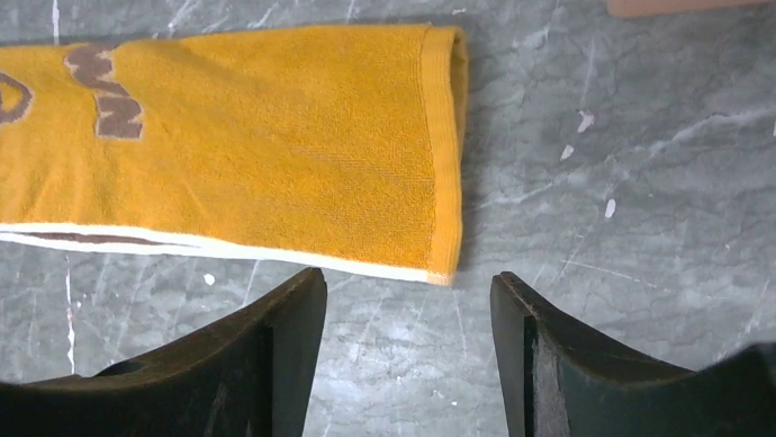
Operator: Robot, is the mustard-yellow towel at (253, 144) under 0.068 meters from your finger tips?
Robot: no
